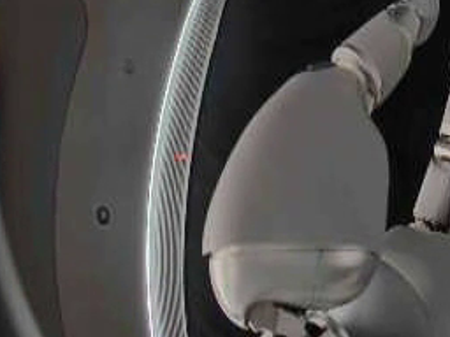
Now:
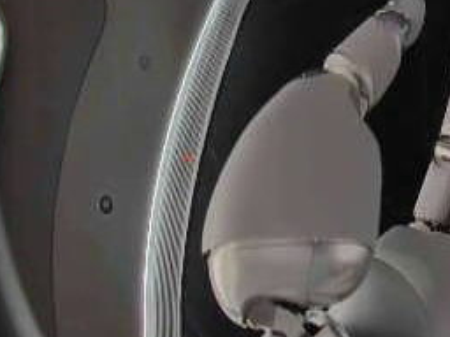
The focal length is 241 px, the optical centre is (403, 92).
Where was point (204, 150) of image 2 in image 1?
[195, 147]
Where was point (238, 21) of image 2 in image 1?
[219, 14]
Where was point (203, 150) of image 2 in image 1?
[193, 148]
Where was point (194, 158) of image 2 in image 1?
[185, 157]
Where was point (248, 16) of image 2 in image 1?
[229, 7]
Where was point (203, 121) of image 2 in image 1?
[192, 119]
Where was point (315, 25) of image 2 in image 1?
[295, 6]
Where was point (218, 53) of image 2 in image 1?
[202, 48]
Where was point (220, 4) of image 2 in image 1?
out of view
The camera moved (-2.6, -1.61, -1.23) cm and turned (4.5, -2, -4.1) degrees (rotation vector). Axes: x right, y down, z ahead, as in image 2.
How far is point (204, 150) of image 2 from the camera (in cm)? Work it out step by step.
Same point in image 1: (195, 147)
Lens distortion: too large to triangulate
Estimated depth ≈ 123.9 cm
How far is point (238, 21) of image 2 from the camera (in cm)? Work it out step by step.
Same point in image 1: (219, 14)
Lens distortion: too large to triangulate
Estimated depth ≈ 148.2 cm
